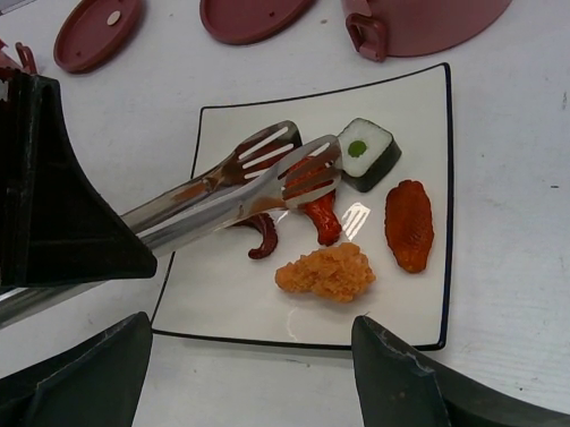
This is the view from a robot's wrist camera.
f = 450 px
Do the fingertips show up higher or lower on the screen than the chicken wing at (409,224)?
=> lower
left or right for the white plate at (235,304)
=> left
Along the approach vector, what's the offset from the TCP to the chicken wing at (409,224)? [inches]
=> about 5.1 inches
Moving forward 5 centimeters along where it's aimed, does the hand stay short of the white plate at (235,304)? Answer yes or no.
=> yes
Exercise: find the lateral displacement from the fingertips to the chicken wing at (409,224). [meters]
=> right: 0.097 meters
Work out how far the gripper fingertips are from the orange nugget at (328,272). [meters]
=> about 0.141 meters
